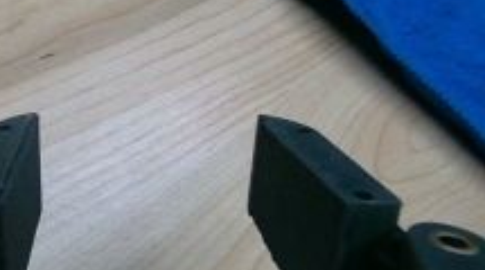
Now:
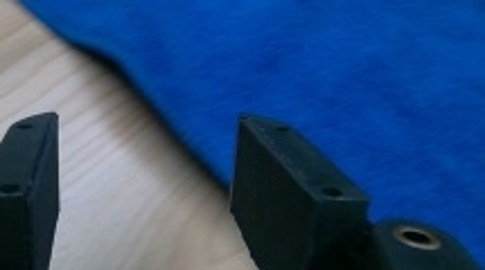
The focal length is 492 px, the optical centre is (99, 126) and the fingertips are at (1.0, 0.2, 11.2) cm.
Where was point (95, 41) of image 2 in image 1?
out of view
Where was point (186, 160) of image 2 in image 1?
[381, 75]
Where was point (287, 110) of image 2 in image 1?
[467, 50]
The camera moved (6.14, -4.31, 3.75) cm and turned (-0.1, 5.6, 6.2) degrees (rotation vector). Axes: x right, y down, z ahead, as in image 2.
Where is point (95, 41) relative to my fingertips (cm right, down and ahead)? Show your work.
In image 1: out of view, so can't triangulate
Depth: about 18.8 cm
Right of the camera = (x - centre x) * depth / focal length = (95 - 99) * 18.8 / 492 = -0.2 cm
Down from the camera = (y - centre y) * depth / focal length = (41 - 126) * 18.8 / 492 = -3.2 cm
From the fingertips = (right, down, depth) - fingertips = (-0.2, -3.2, 18.8) - (1.0, 0.2, 11.2) = (-1.2, -3.4, 7.6) cm
Between the fingers? no
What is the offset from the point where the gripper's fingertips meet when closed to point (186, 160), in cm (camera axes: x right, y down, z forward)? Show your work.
In image 1: (381, 75)
Lens distortion: small
Corrected for the turn = (381, 75) rotated by (0.1, -5.6, -6.2) degrees = (314, 50)
Disparity in x = 314 - 186 = 128 px
Pixels from centre = 314 - 99 = 215 px
Depth = (focal length * move right - pixels from centre * move ahead) / disparity = (492 * 6.14 - 215 * 3.75) / 128 = (3020.88 - 806.25) / 128 = 2214.63 / 128 = 17.3 cm
Right of the camera = (x - centre x) * depth / focal length = (186 - 99) * 17.3 / 492 = 3.1 cm
Down from the camera = (y - centre y) * depth / focal length = (160 - 126) * 17.3 / 492 = 1.2 cm
From the fingertips = (right, down, depth) - fingertips = (3.1, 1.2, 17.3) - (1.0, 0.2, 11.2) = (2.1, 1.0, 6.1) cm
Between the fingers? no
